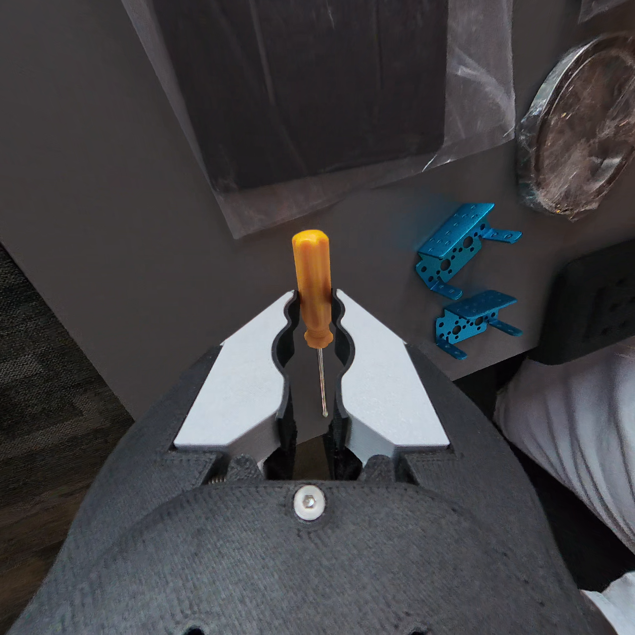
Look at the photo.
When pixel (x=456, y=121) and pixel (x=363, y=34) are compared by camera distance, the farther is pixel (x=456, y=121).
Between pixel (x=208, y=217) and pixel (x=568, y=424), the nearer to the camera turns out to be pixel (x=208, y=217).
Measured point to point, pixel (x=208, y=217) and pixel (x=35, y=217) are 0.070 m apart.
Measured from the camera, pixel (x=35, y=217) is 0.116 m away.
Straight-line distance, pixel (x=567, y=454) to pixel (x=614, y=541): 0.123 m.
The Euclidean distance from pixel (x=568, y=424) to pixel (x=456, y=121) measures 0.410 m.
Measured from the camera, pixel (x=567, y=454) is 0.350 m away.
